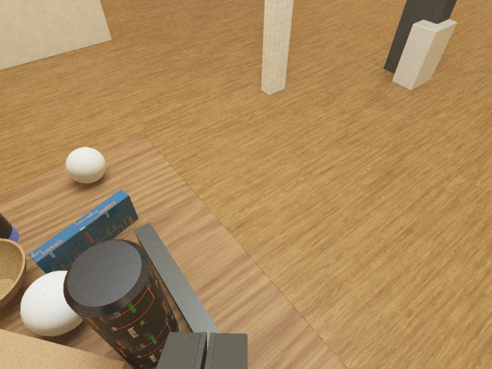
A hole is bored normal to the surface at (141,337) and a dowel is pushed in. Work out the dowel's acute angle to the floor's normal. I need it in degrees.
approximately 90°
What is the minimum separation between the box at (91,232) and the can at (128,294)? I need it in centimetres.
approximately 9 cm
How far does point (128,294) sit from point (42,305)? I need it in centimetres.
approximately 13 cm
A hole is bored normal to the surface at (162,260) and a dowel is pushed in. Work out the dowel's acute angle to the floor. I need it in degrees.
approximately 90°
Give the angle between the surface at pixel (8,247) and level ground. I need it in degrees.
approximately 67°
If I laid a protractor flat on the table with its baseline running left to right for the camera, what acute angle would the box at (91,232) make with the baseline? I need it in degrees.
approximately 51°
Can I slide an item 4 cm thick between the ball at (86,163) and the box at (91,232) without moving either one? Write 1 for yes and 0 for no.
1
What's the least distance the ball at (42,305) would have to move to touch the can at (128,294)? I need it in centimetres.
approximately 3 cm
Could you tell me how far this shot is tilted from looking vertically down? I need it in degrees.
approximately 42°
